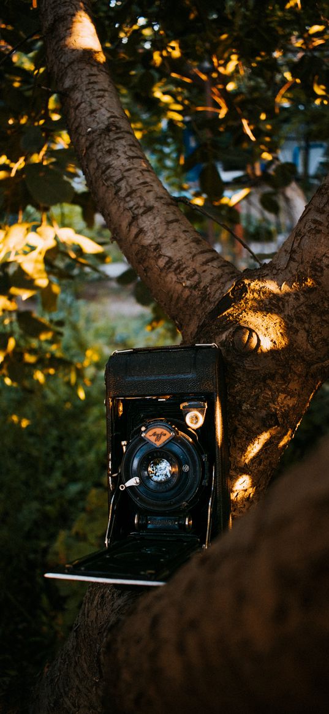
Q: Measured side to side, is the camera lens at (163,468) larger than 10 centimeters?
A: No.
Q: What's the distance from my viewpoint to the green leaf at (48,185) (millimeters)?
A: 761 millimeters from the camera.
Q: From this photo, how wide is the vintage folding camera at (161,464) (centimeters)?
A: Roughly 8 centimeters.
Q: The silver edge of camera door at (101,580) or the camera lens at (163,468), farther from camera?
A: It would be the camera lens.
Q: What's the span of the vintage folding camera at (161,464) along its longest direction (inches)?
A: close to 7 inches
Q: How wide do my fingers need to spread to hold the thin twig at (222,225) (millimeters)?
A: I'd say 3 millimeters.
